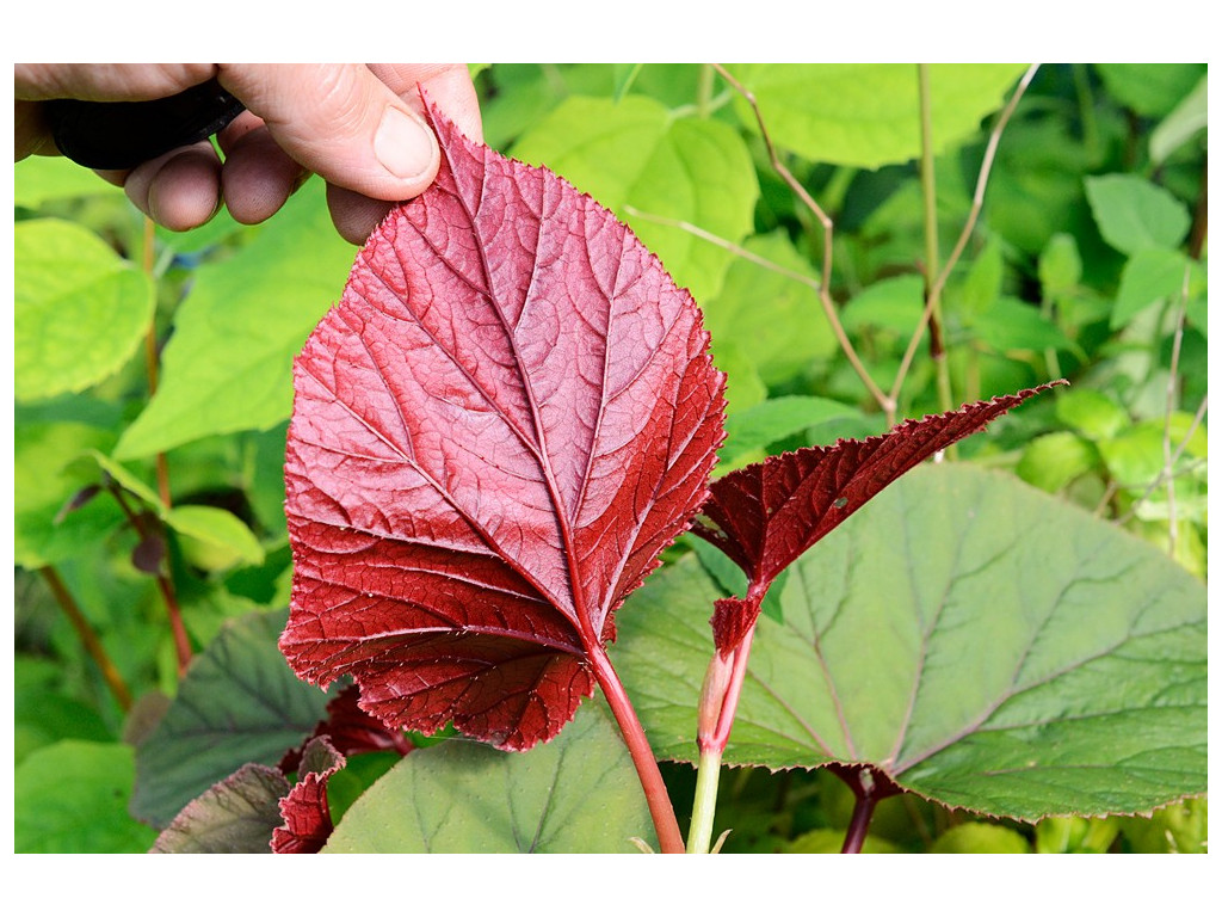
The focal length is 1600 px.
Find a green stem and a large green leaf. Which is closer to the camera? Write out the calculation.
Green stem: pixel (931, 242), depth ≈ 55.0 cm
Large green leaf: pixel (952, 656), depth ≈ 43.1 cm
Compare the depths: 43.1 < 55.0
Closer: large green leaf
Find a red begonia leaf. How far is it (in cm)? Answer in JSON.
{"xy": [492, 449], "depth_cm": 34.2}
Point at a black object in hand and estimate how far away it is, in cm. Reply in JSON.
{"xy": [139, 125], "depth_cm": 42.0}
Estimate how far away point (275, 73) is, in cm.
39.9
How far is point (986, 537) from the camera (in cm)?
44.8
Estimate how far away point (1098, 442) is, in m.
0.548
